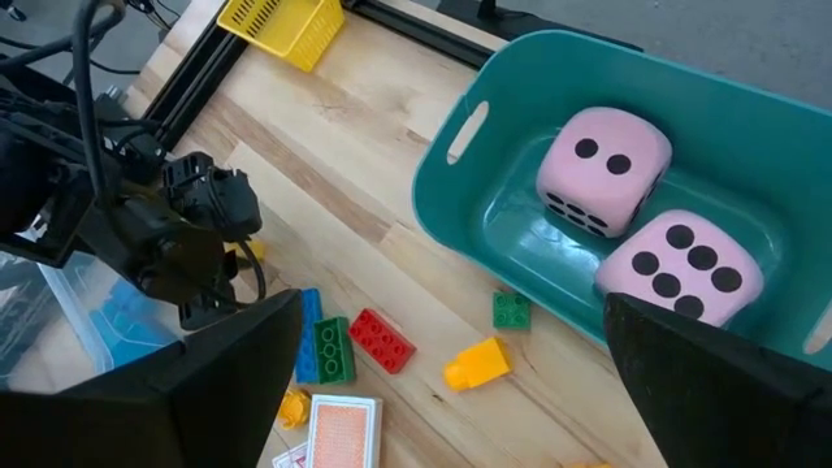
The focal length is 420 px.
Closer to the TCP: the larger yellow block at pixel <481, 363> or the small yellow block at pixel <293, 414>?

The larger yellow block.

